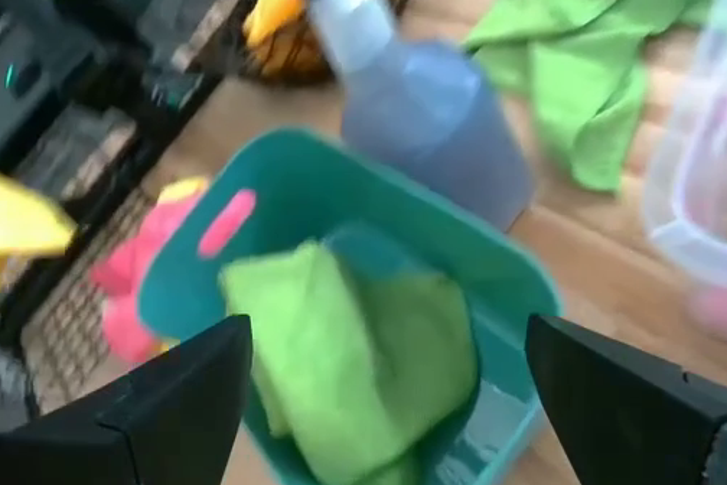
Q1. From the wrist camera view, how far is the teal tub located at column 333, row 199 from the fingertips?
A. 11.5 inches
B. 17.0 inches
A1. A.

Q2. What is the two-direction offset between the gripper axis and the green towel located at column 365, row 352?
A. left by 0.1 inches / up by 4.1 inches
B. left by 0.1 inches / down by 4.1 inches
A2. B.

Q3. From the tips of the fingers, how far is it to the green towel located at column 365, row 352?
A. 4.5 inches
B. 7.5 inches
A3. B.

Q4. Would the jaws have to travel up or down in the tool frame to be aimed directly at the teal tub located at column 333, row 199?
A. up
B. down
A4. B.

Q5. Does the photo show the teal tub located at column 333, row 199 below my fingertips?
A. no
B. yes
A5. A.

